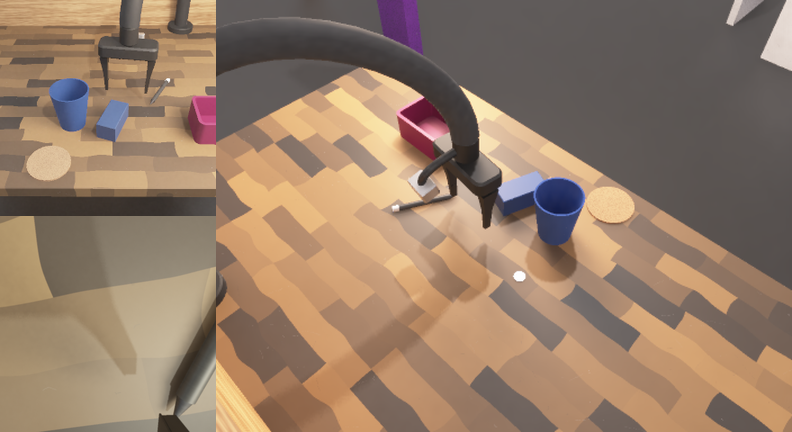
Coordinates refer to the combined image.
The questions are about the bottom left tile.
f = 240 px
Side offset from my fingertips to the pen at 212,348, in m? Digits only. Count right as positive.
+0.077
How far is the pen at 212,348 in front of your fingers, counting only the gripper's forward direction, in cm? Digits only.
2.0
